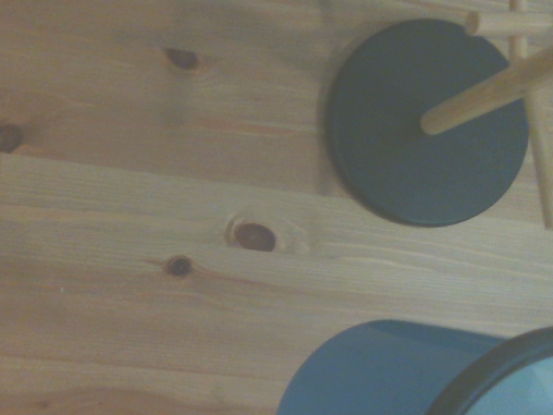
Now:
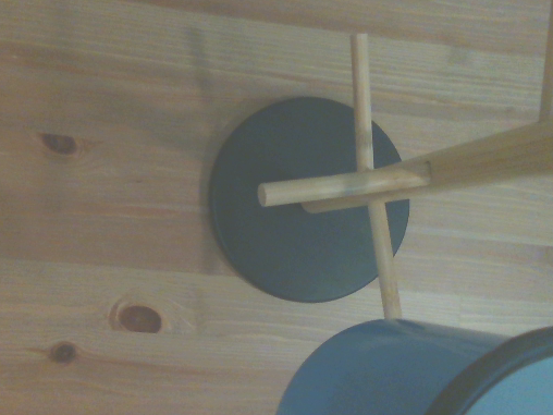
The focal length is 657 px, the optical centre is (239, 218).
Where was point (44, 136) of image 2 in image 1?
[167, 51]
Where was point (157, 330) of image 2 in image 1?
[271, 249]
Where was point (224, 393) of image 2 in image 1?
[336, 316]
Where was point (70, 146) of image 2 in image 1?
[192, 61]
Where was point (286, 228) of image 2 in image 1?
[405, 150]
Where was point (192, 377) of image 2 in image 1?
[304, 298]
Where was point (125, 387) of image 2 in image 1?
[239, 303]
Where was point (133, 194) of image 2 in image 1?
[251, 112]
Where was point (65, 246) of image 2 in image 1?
[184, 160]
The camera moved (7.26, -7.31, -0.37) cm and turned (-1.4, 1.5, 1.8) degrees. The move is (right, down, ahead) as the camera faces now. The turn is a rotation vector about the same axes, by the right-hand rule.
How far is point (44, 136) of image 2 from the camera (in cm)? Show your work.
Same point in image 1: (167, 51)
Lens distortion: small
Without the rotation = (167, 51) rotated by (1.4, -1.5, -1.8) degrees = (143, 36)
Parallax in y = 36 − 136 = -100 px
Pixels from centre = 36 − 218 = -182 px
Depth = (focal length × move down − pixels from centre × move ahead) ÷ parallax = (657 × (-7.31) − (-182) × (-0.37)) ÷ (-100) = (-4802.67 − 67.34) ÷ (-100) = -4870.01 ÷ (-100) = 48.7 cm
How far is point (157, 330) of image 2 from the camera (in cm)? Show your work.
Same point in image 1: (271, 249)
Lens distortion: small
Without the rotation = (271, 249) rotated by (1.4, -1.5, -1.8) degrees = (254, 232)
Parallax in y = 232 − 330 = -98 px
Pixels from centre = 232 − 218 = 14 px
Depth = (focal length × move down − pixels from centre × move ahead) ÷ parallax = (657 × (-7.31) − 14 × (-0.37)) ÷ (-98) = (-4802.67 − (-5.18)) ÷ (-98) = -4797.49 ÷ (-98) = 49.0 cm
